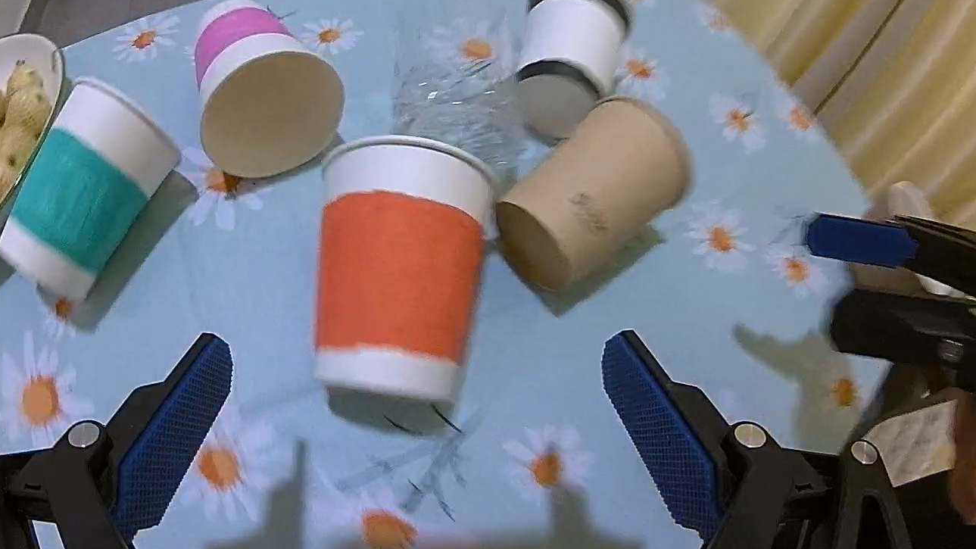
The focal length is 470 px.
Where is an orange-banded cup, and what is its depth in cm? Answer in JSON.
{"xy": [408, 205], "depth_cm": 16.9}
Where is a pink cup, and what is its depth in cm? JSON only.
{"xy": [269, 96], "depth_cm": 20.6}
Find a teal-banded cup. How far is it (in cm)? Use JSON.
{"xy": [105, 157], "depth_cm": 17.3}
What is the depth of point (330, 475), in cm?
17.2
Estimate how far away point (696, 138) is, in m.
0.302
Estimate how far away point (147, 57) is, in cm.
28.3
